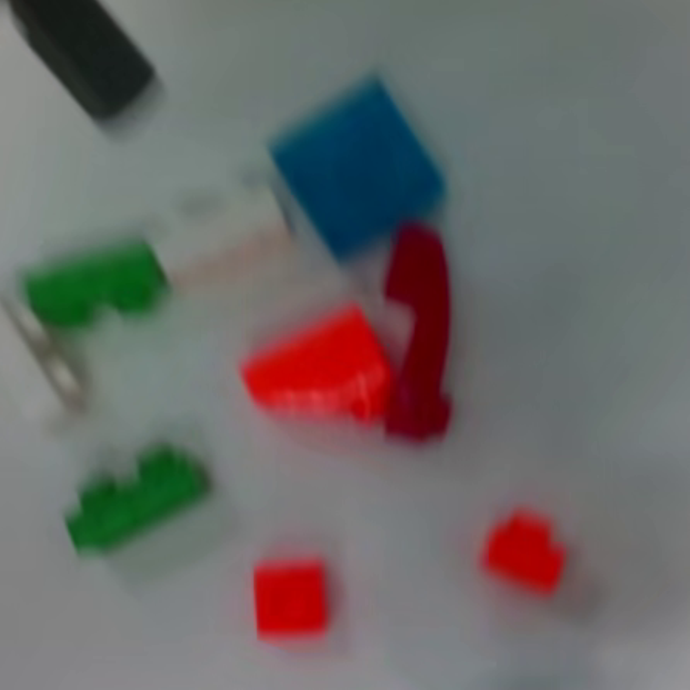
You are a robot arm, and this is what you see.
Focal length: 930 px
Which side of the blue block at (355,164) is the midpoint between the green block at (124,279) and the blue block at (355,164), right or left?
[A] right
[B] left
[B] left
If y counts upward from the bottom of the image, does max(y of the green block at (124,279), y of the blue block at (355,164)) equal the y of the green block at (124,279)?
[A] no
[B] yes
[A] no
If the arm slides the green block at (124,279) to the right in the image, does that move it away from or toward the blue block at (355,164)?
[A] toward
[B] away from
[A] toward
